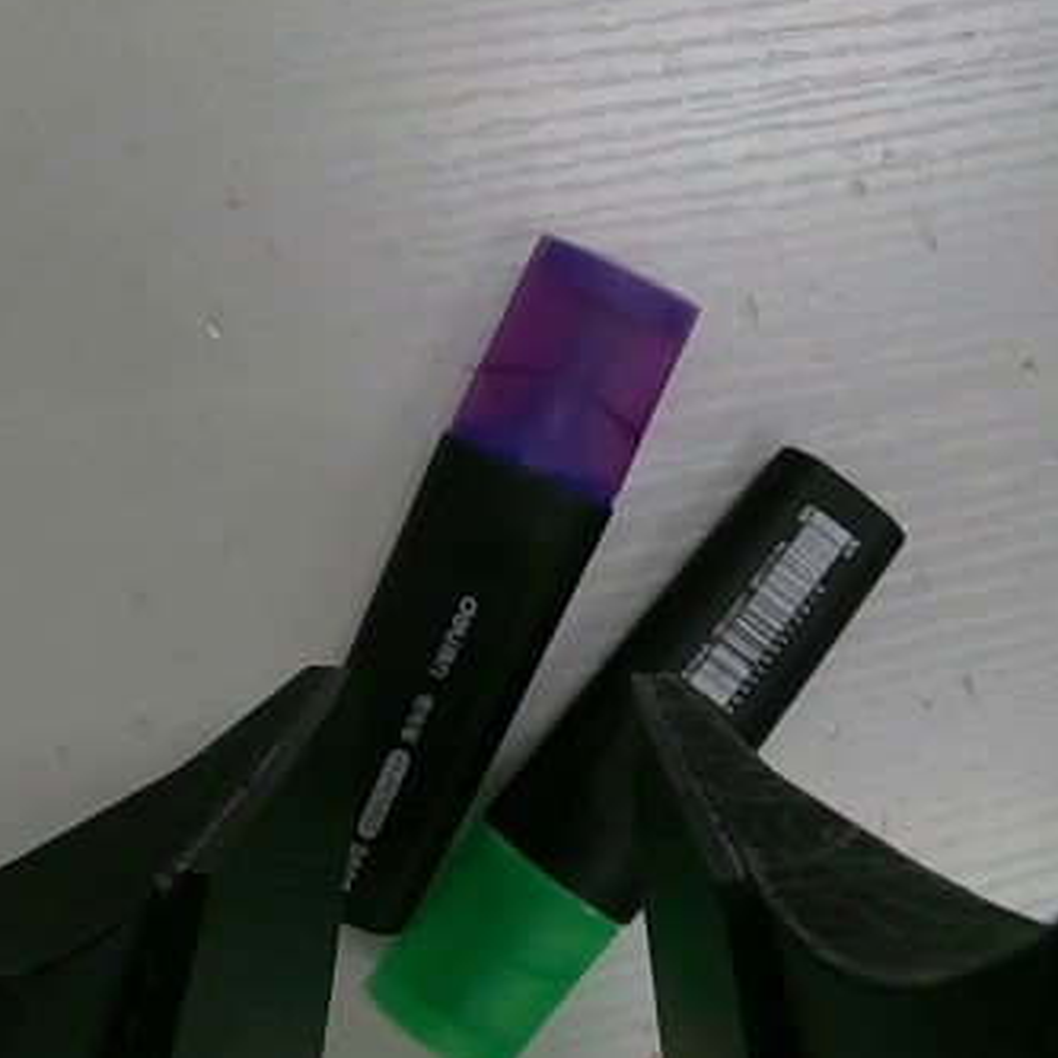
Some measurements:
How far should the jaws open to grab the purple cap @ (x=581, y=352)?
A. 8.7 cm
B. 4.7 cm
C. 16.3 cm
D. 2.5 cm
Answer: D.
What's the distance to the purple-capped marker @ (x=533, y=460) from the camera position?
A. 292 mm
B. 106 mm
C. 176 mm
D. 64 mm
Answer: C.
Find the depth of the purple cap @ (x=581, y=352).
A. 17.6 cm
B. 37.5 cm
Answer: A.
